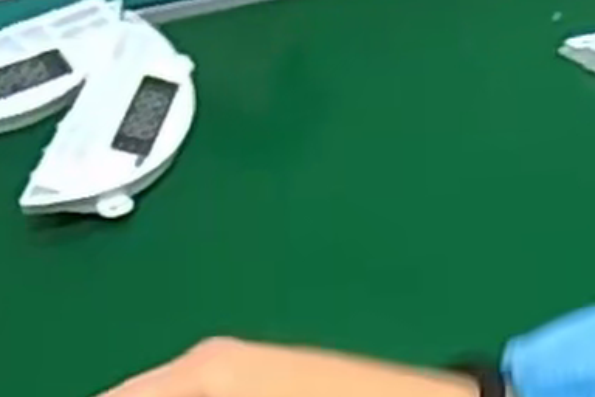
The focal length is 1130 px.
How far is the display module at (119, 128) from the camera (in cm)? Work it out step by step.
Edges: (149, 22), (32, 216)
True span ≈ 13.7 cm
Span in the image = √((149 - 32)² + (216 - 22)²) = 227 px
Distance from the camera = focal length × true span / span in the image = 1130 × 13.7 / 227 = 68.2 cm
